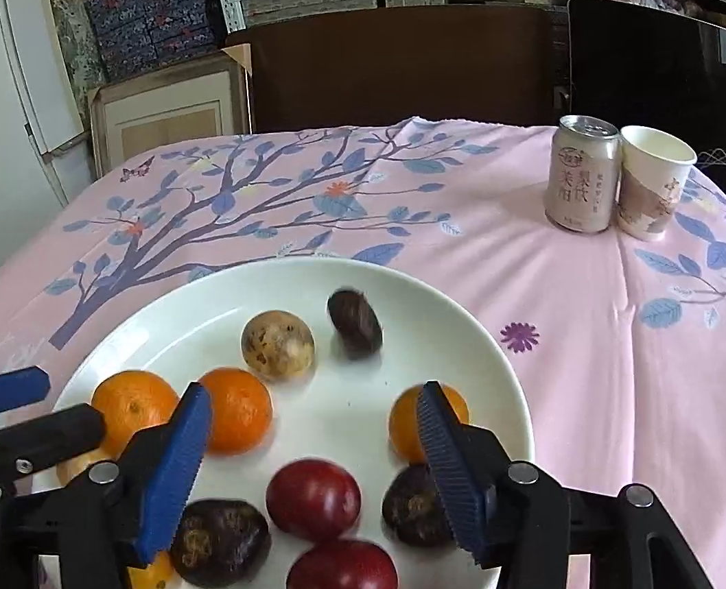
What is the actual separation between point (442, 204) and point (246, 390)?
0.871 ft

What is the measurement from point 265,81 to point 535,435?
1.16 metres

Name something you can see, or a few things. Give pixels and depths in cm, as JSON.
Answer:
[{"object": "drink can", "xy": [582, 180], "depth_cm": 30.5}, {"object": "pale speckled fruit", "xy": [278, 345], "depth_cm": 21.8}, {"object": "dark passion fruit", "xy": [355, 324], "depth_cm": 23.8}, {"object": "paper cup", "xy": [654, 190], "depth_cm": 28.2}]

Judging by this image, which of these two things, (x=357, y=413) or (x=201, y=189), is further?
(x=201, y=189)

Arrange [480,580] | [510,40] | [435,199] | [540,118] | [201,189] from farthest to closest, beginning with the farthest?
[540,118] > [510,40] > [201,189] > [435,199] > [480,580]

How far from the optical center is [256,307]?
0.904ft

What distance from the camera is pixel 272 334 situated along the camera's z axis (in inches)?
8.66

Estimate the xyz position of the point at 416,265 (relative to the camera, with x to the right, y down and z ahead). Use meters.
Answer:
(0.042, -0.023, 0.325)

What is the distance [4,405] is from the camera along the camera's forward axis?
0.472 feet

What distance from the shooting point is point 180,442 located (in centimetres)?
8.9

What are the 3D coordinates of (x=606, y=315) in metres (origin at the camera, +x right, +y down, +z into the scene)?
(0.171, 0.016, 0.260)

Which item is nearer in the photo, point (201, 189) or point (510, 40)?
point (201, 189)

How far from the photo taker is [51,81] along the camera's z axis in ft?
3.34

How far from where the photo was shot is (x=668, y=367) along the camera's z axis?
21.4 cm

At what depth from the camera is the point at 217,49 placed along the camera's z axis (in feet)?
3.39

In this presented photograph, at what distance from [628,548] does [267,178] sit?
482 millimetres

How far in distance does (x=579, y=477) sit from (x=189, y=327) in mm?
252

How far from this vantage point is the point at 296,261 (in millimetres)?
278
